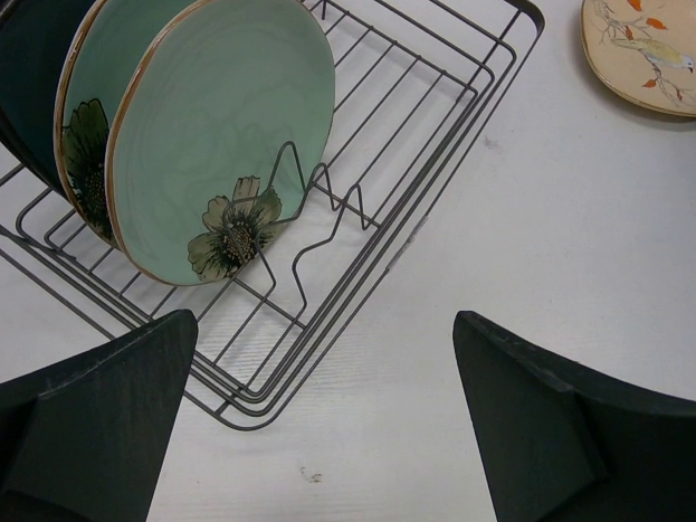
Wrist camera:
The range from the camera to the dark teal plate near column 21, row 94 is 21 centimeters.
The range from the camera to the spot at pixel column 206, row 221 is 30 centimeters.
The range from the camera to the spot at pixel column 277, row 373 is 34 centimeters.
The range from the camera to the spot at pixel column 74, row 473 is 8 centimeters.
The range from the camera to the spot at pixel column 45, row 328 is 33 centimeters.
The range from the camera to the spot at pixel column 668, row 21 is 54 centimeters.
